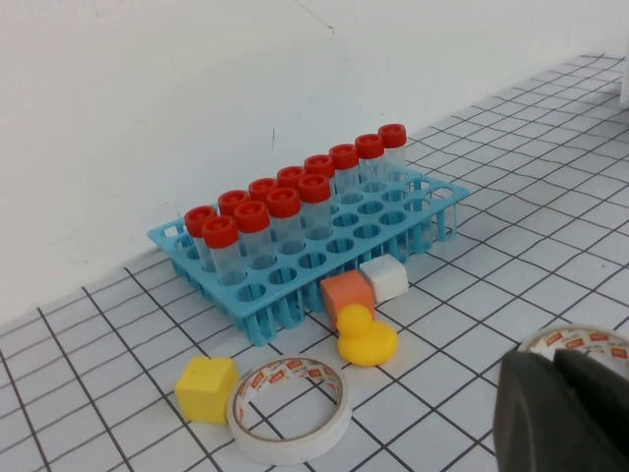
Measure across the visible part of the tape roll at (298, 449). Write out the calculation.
True size ≈ 8.6 cm
Edges: (232, 434), (347, 388)
Size in pixels = √((347 - 232)² + (434 - 388)²) = 124 px
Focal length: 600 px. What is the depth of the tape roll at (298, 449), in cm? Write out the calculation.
Distance from the camera = focal length × true size / size in pixels = 600 × 8.6 / 124 = 41.6 cm
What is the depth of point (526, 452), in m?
0.10
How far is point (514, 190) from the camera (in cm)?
70.0
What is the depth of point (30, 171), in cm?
55.9
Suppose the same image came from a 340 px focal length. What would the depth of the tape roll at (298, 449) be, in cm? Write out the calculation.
Distance from the camera = focal length × true size / size in pixels = 340 × 8.6 / 124 = 23.6 cm
